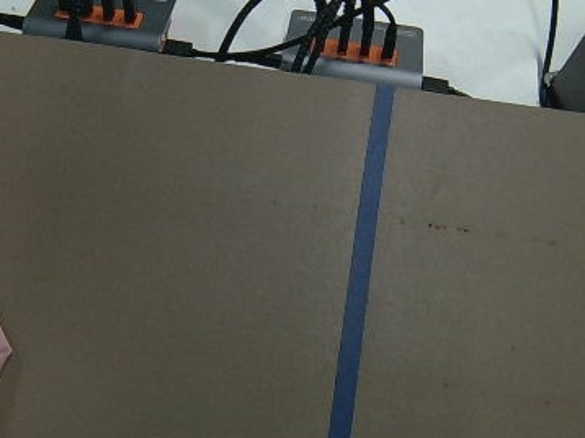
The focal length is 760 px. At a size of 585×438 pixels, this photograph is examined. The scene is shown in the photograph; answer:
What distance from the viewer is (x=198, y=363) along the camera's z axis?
1.143 ft

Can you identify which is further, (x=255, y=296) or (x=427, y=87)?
(x=427, y=87)

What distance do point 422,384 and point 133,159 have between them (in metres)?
0.183

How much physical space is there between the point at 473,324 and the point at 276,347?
3.73 inches

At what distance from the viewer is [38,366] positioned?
1.123 ft

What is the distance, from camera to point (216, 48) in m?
0.544

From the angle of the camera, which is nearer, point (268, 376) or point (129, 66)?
point (268, 376)

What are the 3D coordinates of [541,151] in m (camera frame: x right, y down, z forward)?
(0.130, -0.035, 0.407)

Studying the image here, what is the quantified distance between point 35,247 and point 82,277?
0.094 ft

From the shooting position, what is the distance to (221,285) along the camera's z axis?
36.4cm

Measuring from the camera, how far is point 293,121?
40.4 cm

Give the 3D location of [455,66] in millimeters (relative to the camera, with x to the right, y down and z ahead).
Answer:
(114, -107, 549)

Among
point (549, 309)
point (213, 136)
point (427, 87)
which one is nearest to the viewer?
point (549, 309)

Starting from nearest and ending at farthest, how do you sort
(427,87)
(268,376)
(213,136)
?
(268,376) → (213,136) → (427,87)

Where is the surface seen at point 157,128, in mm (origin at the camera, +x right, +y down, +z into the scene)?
(-71, -48, 397)

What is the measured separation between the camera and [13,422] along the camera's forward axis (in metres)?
0.331

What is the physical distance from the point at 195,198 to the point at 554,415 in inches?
7.87

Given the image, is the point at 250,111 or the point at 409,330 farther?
the point at 250,111

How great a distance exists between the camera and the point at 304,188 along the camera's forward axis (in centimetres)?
38.9

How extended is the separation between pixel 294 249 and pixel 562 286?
5.19 inches

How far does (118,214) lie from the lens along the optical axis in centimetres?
37.6

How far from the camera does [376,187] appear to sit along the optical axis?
392mm

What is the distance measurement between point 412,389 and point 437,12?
12.59 inches
